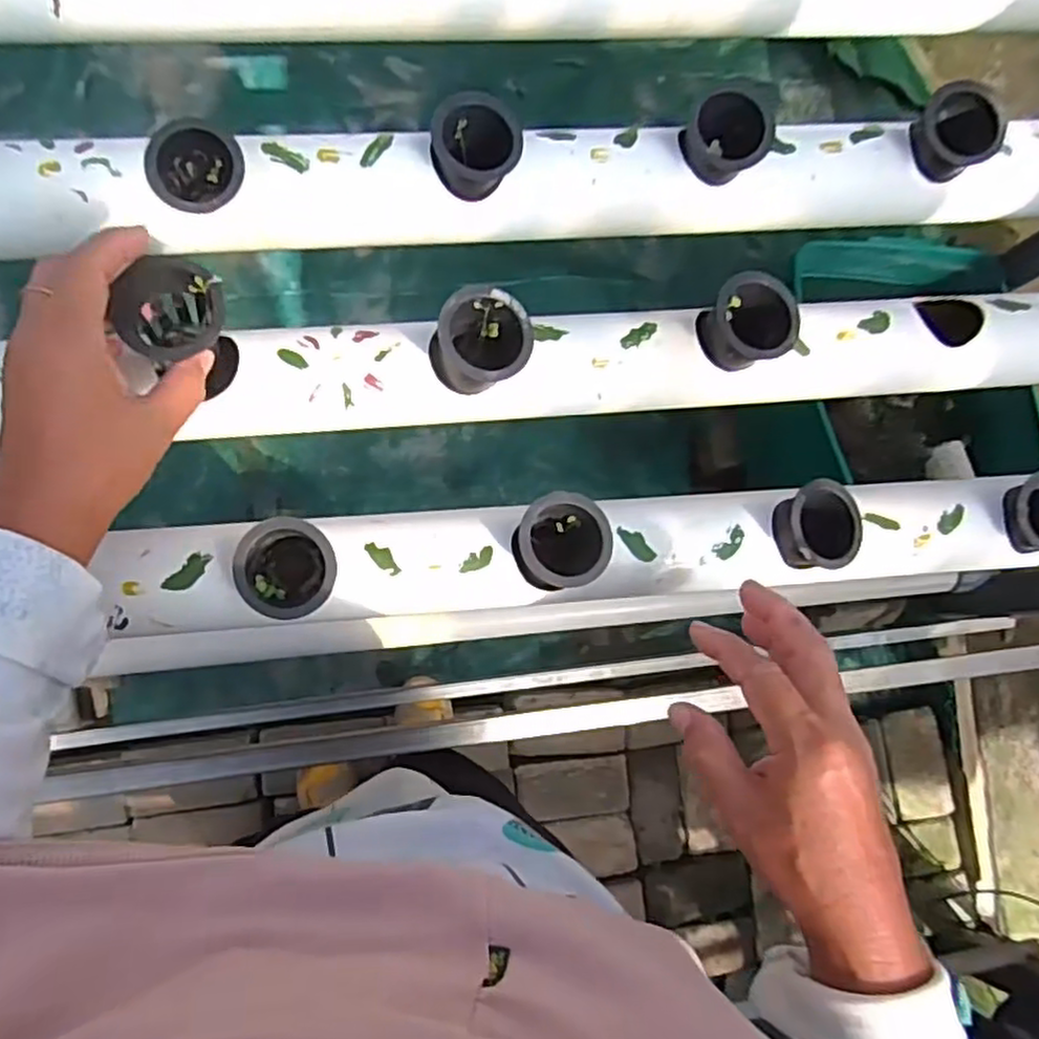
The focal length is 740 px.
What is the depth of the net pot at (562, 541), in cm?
41.8
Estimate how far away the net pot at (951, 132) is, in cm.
45.2
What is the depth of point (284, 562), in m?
0.384
